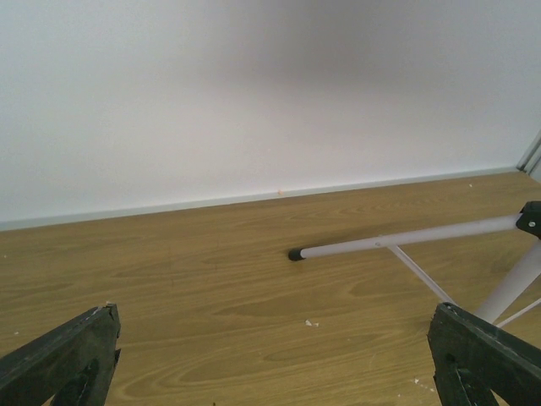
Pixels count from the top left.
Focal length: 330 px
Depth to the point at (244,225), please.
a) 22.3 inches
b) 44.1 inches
a
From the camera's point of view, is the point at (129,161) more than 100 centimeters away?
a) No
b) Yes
a
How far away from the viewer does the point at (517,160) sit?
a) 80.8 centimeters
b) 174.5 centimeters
a
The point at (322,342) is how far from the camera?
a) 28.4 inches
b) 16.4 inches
b
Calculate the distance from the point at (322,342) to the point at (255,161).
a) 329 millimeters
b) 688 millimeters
a
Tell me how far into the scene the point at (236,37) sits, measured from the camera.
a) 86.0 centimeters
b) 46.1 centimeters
b
